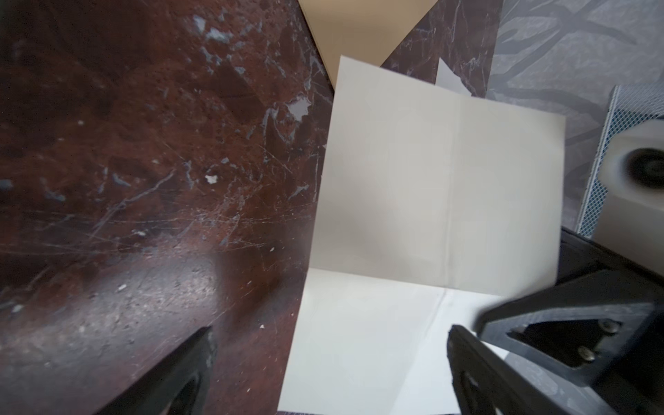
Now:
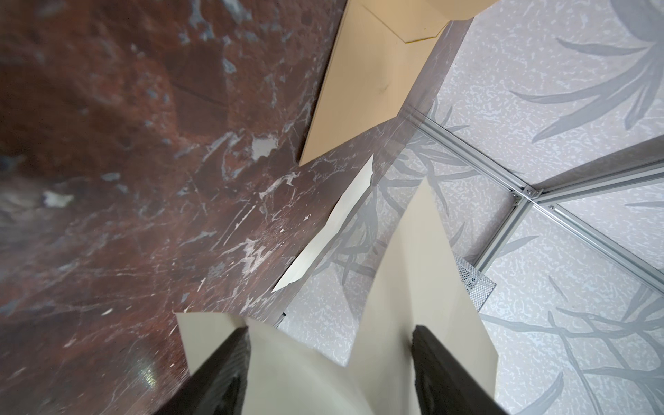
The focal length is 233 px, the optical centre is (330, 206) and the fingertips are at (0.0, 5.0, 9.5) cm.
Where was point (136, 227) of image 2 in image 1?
[254, 189]
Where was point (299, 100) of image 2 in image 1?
[302, 59]
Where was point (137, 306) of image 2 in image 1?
[288, 246]
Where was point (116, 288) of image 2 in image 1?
[267, 232]
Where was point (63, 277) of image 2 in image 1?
[237, 224]
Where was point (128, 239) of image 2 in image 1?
[255, 198]
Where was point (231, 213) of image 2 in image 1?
[310, 168]
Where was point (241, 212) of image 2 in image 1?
[318, 166]
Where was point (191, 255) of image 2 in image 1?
[301, 206]
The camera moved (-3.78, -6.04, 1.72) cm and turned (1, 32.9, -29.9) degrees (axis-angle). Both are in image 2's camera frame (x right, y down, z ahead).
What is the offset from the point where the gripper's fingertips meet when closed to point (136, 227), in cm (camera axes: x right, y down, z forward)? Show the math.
In image 1: (254, 189)
Lens distortion: small
Corrected for the turn = (254, 189) rotated by (-1, -32.9, 29.9) degrees = (85, 89)
Shift in y = 89 - 227 = -138 px
Pixels from centre = 89 - 206 = -117 px
Depth = (focal length · move down - pixels from centre · move ahead) / shift = (233 · (-6.04) - (-117) · 1.72) / (-138) = (-1407.32 - (-201.24)) / (-138) = -1206.08 / (-138) = 8.7 cm
Right of the camera = (x - centre x) · depth / focal length = (136 - 330) · 8.7 / 233 = -7.2 cm
Down from the camera = (y - centre y) · depth / focal length = (227 - 206) · 8.7 / 233 = 0.8 cm
Offset = (right, down, depth) - fingertips = (-7.2, 0.8, 8.7) - (0.0, 5.0, 9.5) = (-7.2, -4.2, -0.8) cm
Between the fingers? no
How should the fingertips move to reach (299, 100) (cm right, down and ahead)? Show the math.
In image 1: (302, 59)
Lens distortion: small
Corrected for the turn = (302, 59) rotated by (-1, -32.9, 29.9) degrees = (247, 12)
Shift in y = 12 - 100 = -88 px
Pixels from centre = 12 - 206 = -194 px
Depth = (focal length · move down - pixels from centre · move ahead) / shift = (233 · (-6.04) - (-194) · 1.72) / (-88) = (-1407.32 - (-333.68)) / (-88) = -1073.64 / (-88) = 12.2 cm
Right of the camera ≈ -1.6 cm
Down from the camera ≈ -5.2 cm
Offset = (right, down, depth) - fingertips = (-1.6, -5.2, 12.2) - (0.0, 5.0, 9.5) = (-1.6, -10.2, 2.7) cm
Between the fingers? no
